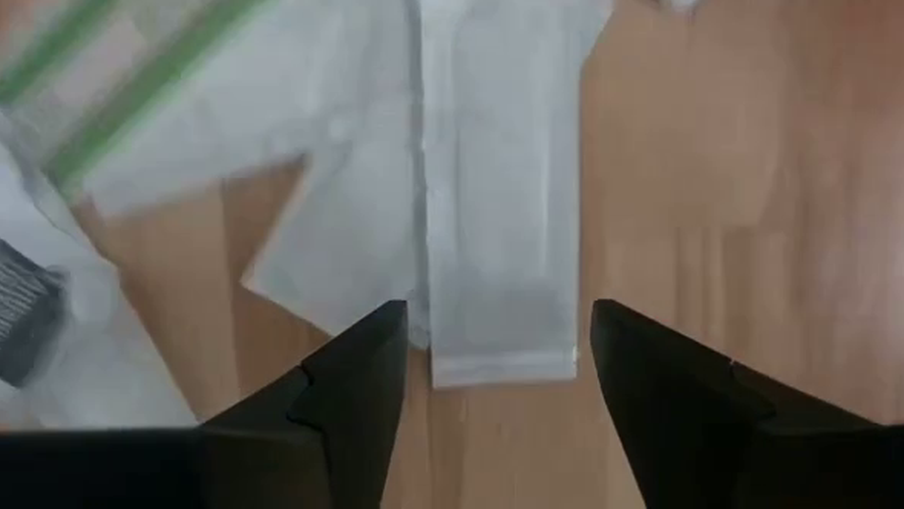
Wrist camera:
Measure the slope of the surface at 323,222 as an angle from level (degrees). 1
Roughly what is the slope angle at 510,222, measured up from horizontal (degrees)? 0
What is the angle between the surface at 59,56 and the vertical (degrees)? 89
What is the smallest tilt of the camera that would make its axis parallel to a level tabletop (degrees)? 82
